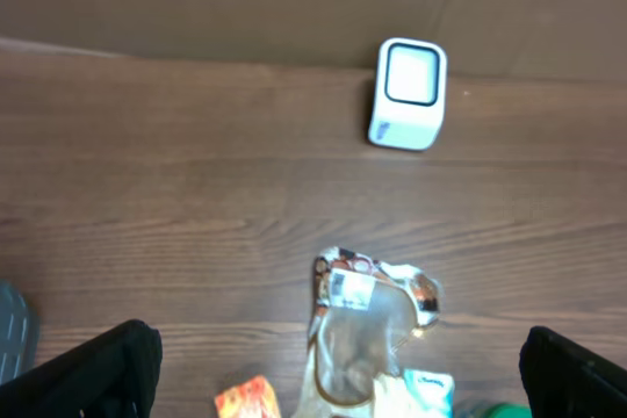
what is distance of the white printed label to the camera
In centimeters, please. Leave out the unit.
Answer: 38.8
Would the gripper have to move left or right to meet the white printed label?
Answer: right
